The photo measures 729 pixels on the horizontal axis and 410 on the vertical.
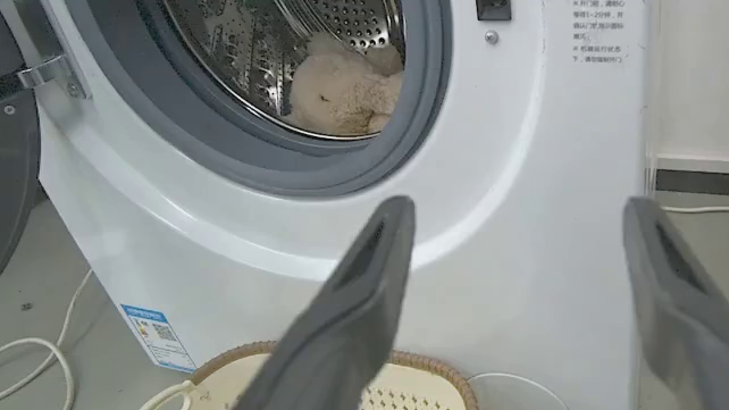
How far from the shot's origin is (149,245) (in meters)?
0.648

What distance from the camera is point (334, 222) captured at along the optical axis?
52.5cm

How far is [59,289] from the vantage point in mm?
1085

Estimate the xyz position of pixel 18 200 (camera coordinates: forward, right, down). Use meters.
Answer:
(0.566, -0.297, -0.005)

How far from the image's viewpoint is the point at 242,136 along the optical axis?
1.892ft

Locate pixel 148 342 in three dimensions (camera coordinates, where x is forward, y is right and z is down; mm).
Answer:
(788, -265, 172)

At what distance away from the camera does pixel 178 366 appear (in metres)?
0.793

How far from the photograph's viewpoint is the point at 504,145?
387 mm

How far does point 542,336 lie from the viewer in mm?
457

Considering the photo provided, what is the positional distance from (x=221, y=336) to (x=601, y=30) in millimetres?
557

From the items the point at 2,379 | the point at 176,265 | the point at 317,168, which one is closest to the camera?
the point at 317,168

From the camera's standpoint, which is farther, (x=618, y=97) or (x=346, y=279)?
(x=618, y=97)

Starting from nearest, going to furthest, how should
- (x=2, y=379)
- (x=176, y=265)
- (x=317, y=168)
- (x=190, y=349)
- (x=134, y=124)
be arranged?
(x=317, y=168) < (x=134, y=124) < (x=176, y=265) < (x=190, y=349) < (x=2, y=379)

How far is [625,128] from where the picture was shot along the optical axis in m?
0.318

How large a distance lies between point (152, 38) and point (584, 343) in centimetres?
48.3

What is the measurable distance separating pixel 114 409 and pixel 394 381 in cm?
44.1

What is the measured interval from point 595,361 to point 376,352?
41.9cm

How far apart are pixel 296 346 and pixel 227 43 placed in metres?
0.594

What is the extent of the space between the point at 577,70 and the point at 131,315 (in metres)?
0.639

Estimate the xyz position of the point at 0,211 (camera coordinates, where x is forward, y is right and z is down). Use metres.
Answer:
(0.560, -0.308, 0.005)

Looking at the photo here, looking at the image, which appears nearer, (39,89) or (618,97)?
(618,97)

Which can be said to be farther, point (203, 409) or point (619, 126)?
point (203, 409)

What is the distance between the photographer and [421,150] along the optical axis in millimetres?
432
